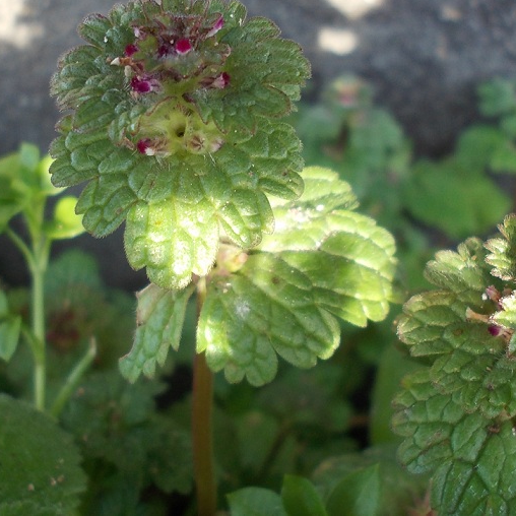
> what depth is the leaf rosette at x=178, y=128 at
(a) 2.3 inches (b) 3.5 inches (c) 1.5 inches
(b) 3.5 inches
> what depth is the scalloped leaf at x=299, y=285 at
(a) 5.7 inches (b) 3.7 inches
(b) 3.7 inches
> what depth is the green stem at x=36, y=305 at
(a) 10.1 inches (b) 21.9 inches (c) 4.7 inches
(c) 4.7 inches
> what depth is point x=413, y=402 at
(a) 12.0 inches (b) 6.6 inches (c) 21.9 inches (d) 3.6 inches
(d) 3.6 inches
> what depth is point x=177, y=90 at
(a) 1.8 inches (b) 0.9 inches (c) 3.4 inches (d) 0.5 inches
(c) 3.4 inches
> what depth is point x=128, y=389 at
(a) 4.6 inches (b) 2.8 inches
(a) 4.6 inches
